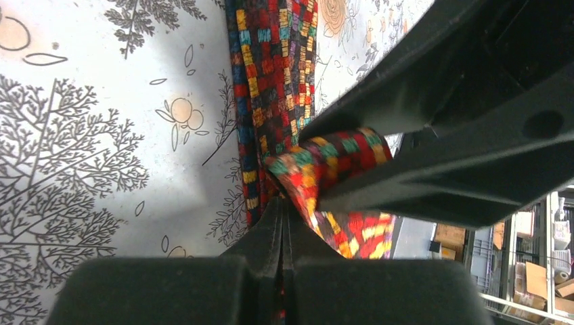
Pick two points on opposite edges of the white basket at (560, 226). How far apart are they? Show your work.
True size: about 29.7 cm
Edge pixels: (561, 221), (561, 249)
Size in the image = 249 - 221 = 28 px
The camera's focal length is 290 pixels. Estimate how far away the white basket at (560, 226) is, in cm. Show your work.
Depth = focal length * true size / size in the image = 290 * 29.7 / 28 = 307.6 cm
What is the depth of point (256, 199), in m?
0.155
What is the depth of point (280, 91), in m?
0.150
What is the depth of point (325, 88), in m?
0.213
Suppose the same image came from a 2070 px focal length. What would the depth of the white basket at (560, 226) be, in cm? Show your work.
Depth = focal length * true size / size in the image = 2070 * 29.7 / 28 = 2195.7 cm
